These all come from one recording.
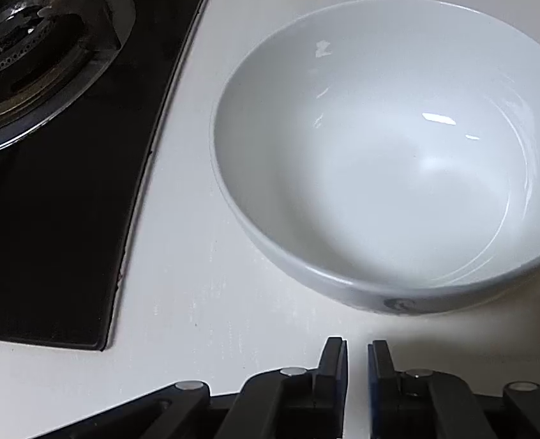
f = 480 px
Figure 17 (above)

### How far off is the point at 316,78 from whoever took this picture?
22.9 cm.

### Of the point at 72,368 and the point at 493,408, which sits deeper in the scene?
The point at 72,368.

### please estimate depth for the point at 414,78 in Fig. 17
22.9 cm.

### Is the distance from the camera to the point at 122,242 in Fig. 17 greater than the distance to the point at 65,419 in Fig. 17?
Yes.

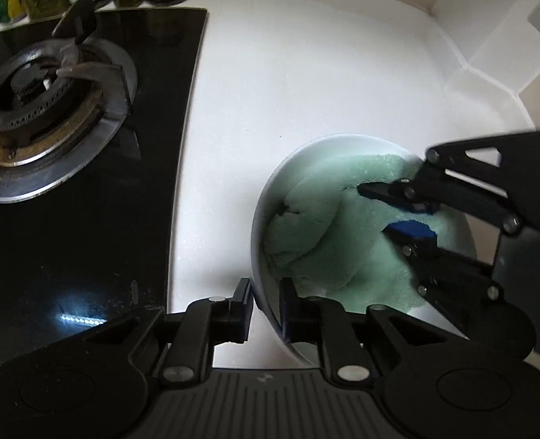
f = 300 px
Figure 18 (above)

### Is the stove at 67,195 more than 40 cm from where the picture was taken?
No.

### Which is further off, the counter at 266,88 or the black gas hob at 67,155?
The counter.

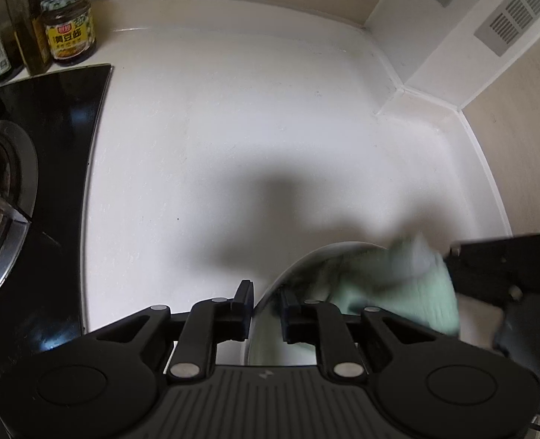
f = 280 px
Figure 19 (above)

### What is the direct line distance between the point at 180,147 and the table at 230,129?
5.5 cm.

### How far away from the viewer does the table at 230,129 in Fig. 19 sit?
26.8 cm.

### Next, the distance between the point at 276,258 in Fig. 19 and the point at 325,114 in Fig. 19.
19.0 cm.

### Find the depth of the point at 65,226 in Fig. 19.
18.4 cm.

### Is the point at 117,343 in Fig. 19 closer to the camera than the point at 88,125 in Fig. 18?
Yes.

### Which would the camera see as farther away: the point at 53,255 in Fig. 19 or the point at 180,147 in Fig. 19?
The point at 180,147 in Fig. 19.

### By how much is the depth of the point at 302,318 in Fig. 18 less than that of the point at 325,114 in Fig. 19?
22.2 cm.

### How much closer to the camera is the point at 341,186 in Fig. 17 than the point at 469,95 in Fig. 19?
8.2 cm.

